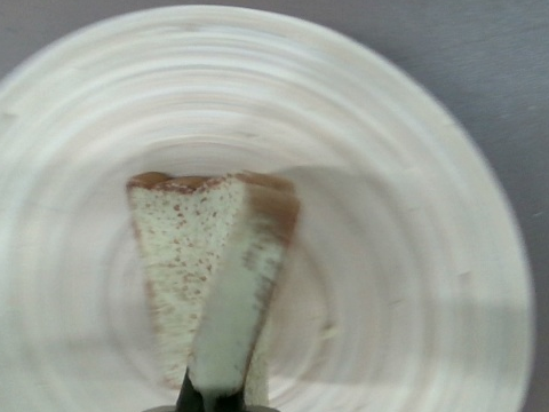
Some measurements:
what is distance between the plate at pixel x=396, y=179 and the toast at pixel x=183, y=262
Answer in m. 0.097
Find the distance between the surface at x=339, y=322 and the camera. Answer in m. 0.217
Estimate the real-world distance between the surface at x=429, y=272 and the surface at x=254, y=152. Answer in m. 0.095
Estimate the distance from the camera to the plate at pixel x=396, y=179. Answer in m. 0.194
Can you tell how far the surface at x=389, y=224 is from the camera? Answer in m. 0.200
